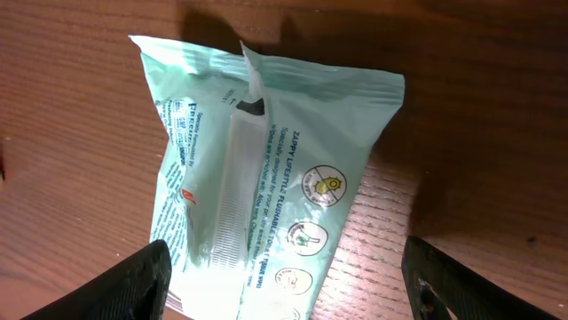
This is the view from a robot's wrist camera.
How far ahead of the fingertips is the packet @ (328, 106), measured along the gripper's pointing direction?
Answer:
0.010 m.
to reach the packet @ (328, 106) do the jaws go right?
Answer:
Yes.
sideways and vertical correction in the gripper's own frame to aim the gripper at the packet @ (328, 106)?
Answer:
0.014 m to the right, then 0.050 m up.
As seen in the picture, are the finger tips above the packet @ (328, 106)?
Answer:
No.
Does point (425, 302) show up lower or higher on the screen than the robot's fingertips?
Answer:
Lower.
